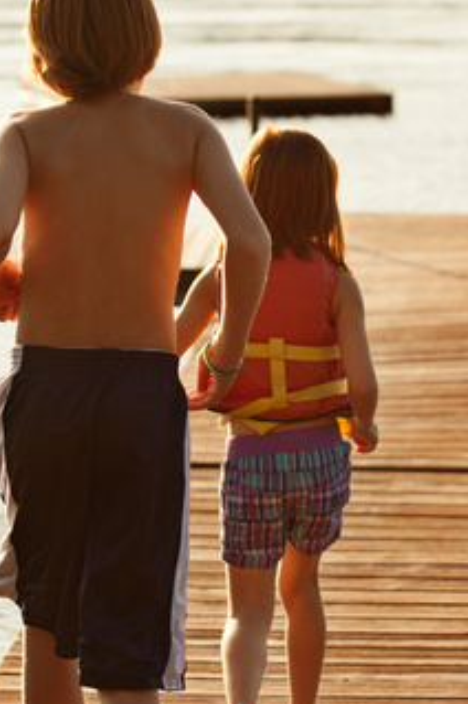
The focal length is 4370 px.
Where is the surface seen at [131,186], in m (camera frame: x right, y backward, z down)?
(-0.20, -8.54, -0.32)

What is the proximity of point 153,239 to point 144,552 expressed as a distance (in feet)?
2.01

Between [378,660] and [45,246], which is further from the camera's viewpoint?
[378,660]

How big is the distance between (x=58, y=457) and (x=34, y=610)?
1.30ft

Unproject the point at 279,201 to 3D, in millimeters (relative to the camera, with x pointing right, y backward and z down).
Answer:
(108, -10398, -357)

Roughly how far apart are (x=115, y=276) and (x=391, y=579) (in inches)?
251

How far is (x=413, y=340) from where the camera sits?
77.1ft

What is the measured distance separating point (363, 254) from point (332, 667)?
50.4ft

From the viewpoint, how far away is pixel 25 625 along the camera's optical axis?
9009mm

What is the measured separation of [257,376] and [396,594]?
3952 millimetres

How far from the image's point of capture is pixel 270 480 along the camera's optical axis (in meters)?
10.6

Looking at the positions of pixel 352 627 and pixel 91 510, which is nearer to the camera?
pixel 91 510

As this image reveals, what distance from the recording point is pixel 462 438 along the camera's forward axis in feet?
63.8

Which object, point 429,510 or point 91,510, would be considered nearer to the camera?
point 91,510

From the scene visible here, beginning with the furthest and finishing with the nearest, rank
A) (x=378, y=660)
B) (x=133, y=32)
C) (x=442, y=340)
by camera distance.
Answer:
(x=442, y=340) > (x=378, y=660) > (x=133, y=32)

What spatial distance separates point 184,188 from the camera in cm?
864

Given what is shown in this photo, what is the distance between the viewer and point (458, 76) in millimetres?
76327

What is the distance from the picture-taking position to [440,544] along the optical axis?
51.6 feet

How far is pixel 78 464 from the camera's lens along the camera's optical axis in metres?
8.50

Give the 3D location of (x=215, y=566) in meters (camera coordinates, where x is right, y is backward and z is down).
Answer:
(-0.06, -15.08, 0.74)

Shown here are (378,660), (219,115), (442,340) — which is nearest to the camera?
(378,660)

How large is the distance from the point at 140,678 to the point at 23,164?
103cm

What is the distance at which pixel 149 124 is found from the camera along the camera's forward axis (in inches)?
337
